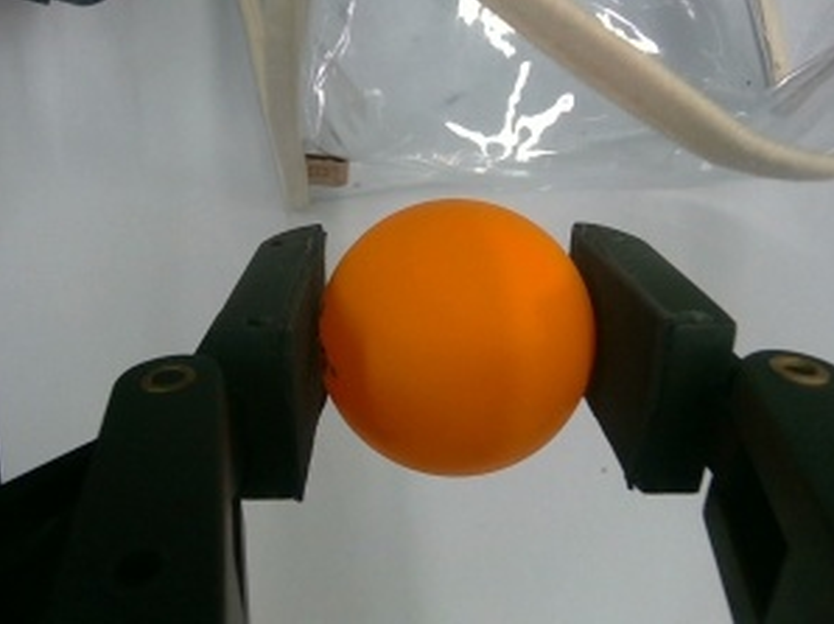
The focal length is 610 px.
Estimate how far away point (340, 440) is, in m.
0.294
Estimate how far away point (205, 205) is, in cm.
30.0
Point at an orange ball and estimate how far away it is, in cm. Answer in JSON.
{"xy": [457, 323], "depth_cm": 8.7}
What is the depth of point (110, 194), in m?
0.301
